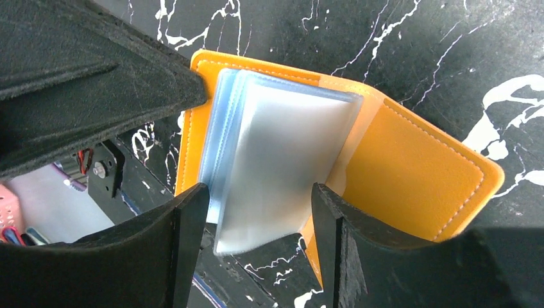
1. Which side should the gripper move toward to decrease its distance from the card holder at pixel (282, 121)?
right
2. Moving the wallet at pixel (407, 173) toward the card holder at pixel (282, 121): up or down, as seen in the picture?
up
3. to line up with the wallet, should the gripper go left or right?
right
